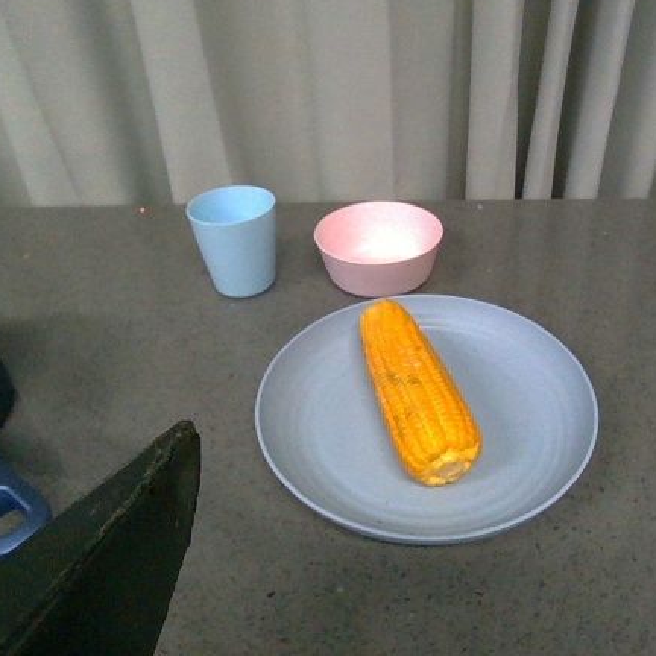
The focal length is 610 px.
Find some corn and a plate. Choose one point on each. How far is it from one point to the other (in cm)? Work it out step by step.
Corn: at (433, 428), depth: about 35.3 cm
Plate: at (527, 391), depth: about 43.4 cm
Difference across the image: about 7.3 cm
Depth difference = 43.4 - 35.3 = 8.1 cm
Distance = sqrt(difference across the image^2 + depth difference^2) = sqrt(7.3^2 + 8.1^2) = 10.9 cm
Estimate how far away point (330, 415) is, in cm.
41.6
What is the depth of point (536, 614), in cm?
30.7
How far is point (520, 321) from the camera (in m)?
0.465
